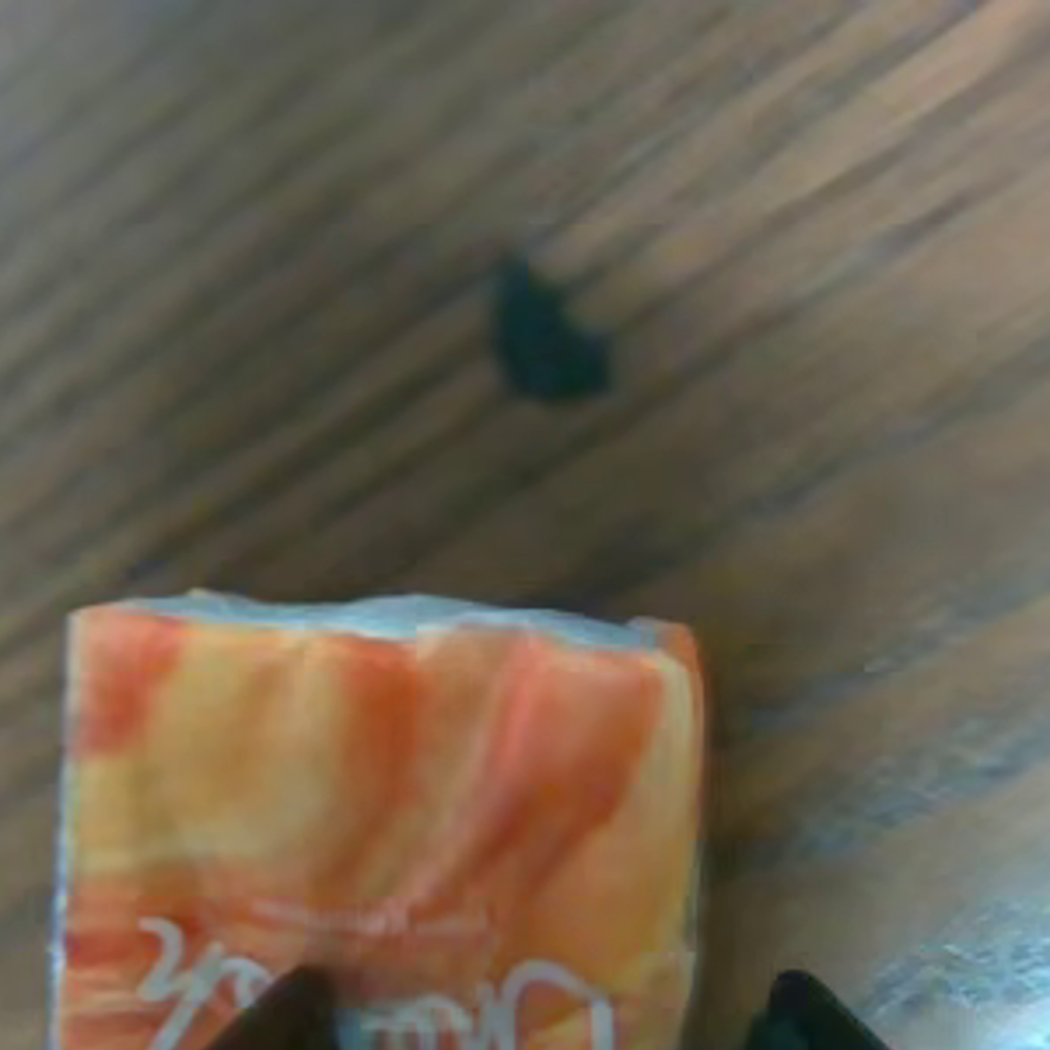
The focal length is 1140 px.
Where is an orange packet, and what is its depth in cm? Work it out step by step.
Pixel: (383, 785)
Opposite edges: (61, 911), (691, 942)
Size in the image = sqrt((691 - 61)^2 + (942 - 911)^2) = 631 px
True size: about 5.0 cm
Depth = focal length * true size / size in the image = 1140 * 5.0 / 631 = 9.0 cm
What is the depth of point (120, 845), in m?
0.090
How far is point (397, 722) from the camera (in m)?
0.087
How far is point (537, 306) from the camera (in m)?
0.113
